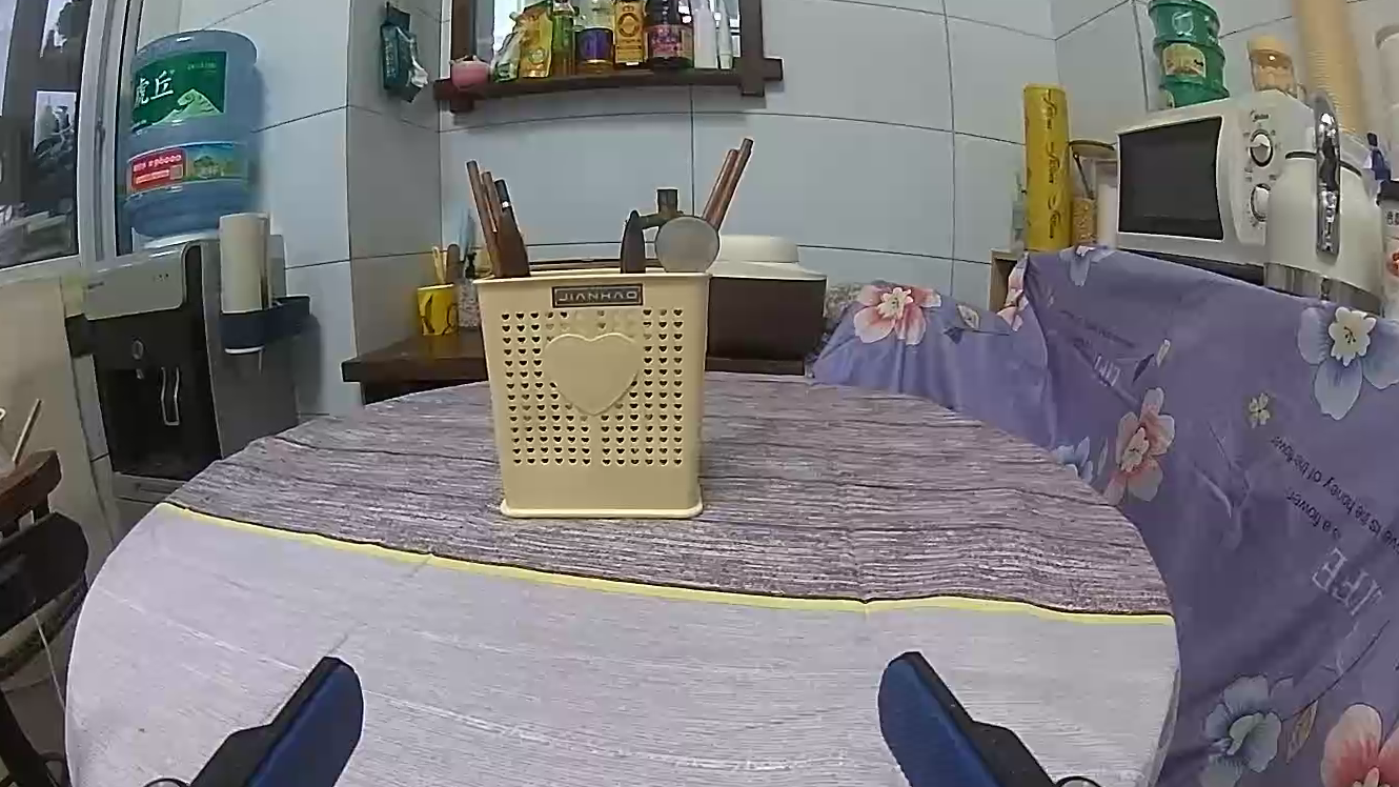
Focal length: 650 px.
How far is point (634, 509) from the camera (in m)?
0.42
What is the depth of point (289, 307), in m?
1.00
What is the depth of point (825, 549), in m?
0.36
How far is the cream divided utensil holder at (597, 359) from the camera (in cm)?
40.0
